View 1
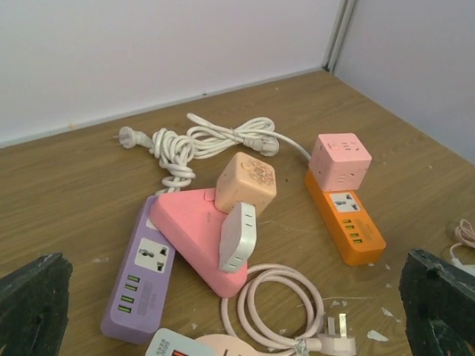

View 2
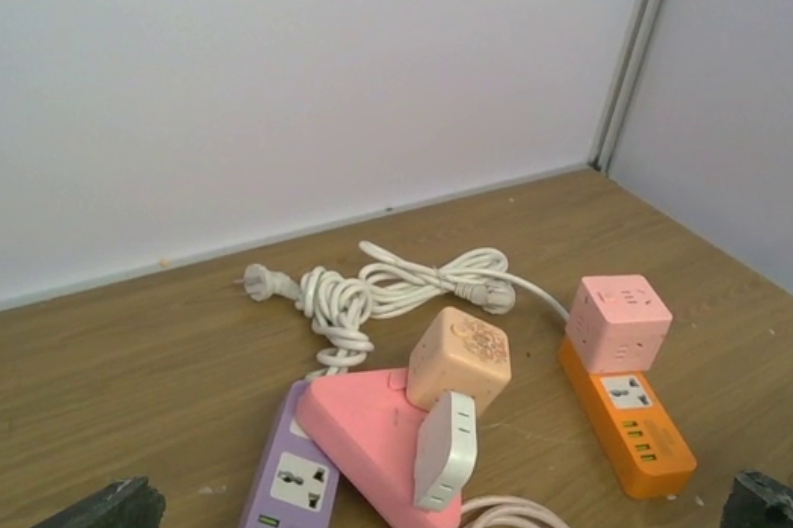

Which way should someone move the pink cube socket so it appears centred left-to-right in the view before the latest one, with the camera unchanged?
left
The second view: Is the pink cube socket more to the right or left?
right
